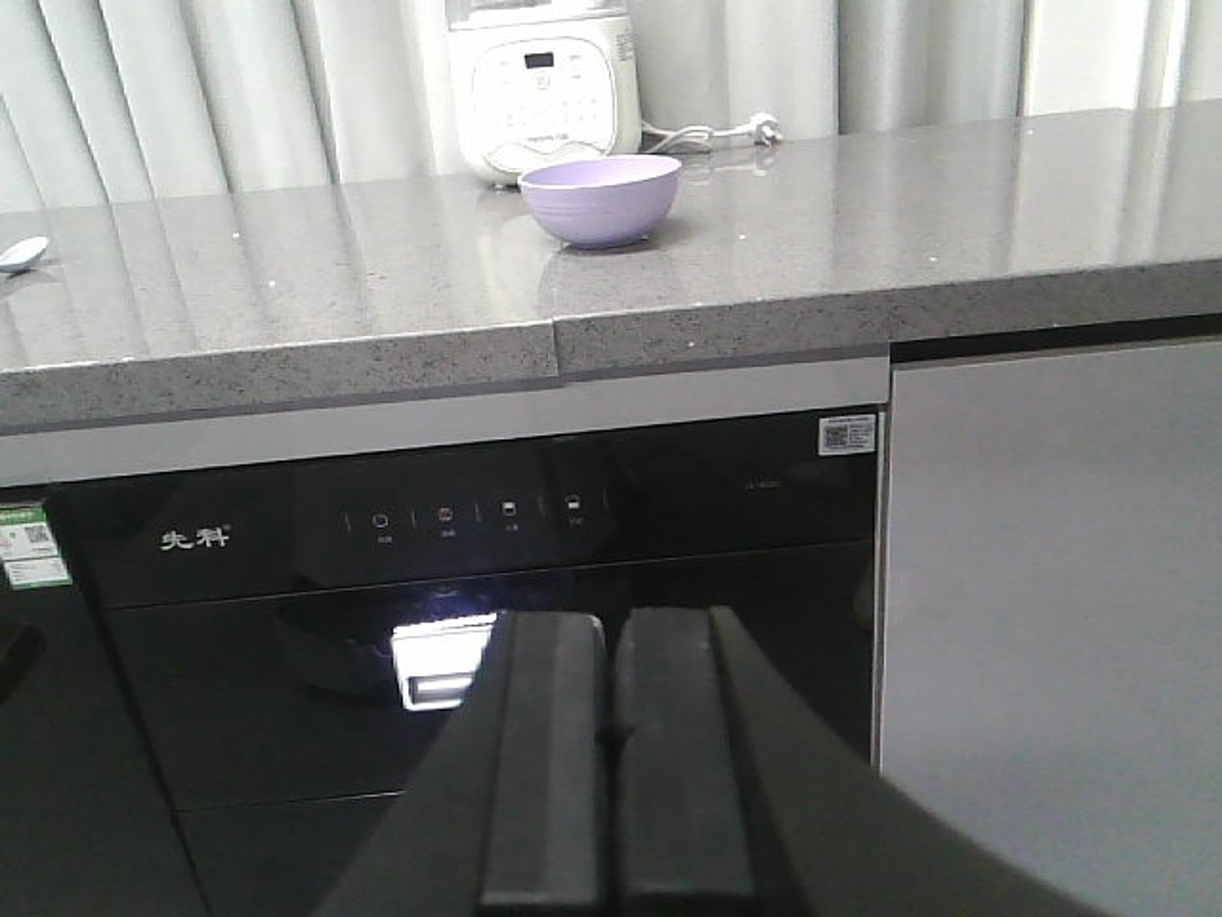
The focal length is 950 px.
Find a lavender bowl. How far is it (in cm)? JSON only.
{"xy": [598, 197], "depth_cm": 72.4}
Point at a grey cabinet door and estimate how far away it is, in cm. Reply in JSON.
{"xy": [1051, 610], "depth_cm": 73.3}
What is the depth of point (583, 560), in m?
0.714
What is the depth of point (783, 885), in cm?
6.7
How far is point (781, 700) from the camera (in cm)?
9.3
